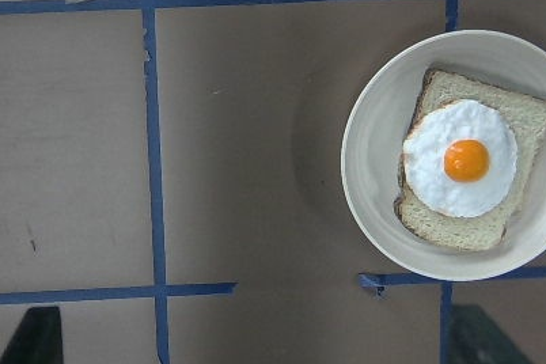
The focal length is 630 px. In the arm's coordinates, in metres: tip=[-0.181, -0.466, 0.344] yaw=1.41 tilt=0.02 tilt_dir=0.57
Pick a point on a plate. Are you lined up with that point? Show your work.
Plate: pixel (489, 56)
Spot straight below the gripper: (208, 113)
Error right in the image: about 0.221 m
Error up in the image: about 0.044 m
Image right, in the arm's axes = (cos(yaw), sin(yaw)) = (cos(1.41), sin(1.41)) = (0.160, 0.987)
Image up, in the arm's axes = (-sin(yaw), cos(yaw)) = (-0.987, 0.160)
Move = error right * image right + error up * image up = 0.221 * (0.160, 0.987) + 0.044 * (-0.987, 0.160) = (-0.008, 0.225) m
Target = tip + move = (-0.181, -0.466) + (-0.008, 0.225) = (-0.189, -0.241) m
Length of the move = sqrt((-0.008)^2 + 0.225^2) = 0.225 m
Lined up (within 0.02 m)? 0.225 >= 0.02, so no
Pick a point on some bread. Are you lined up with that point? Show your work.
Bread: pixel (529, 114)
Spot straight below the gripper: (208, 113)
Error right in the image: about 0.253 m
Error up in the image: about -0.003 m
Image right, in the arm's axes = (cos(yaw), sin(yaw)) = (cos(1.41), sin(1.41)) = (0.160, 0.987)
Image up, in the arm's axes = (-sin(yaw), cos(yaw)) = (-0.987, 0.160)
Move = error right * image right + error up * image up = 0.253 * (0.160, 0.987) + (-0.003) * (-0.987, 0.160) = (0.043, 0.249) m
Target = tip + move = (-0.181, -0.466) + (0.043, 0.249) = (-0.138, -0.217) m
Length of the move = sqrt(0.043^2 + 0.249^2) = 0.253 m
Lined up (within 0.02 m)? 0.253 >= 0.02, so no
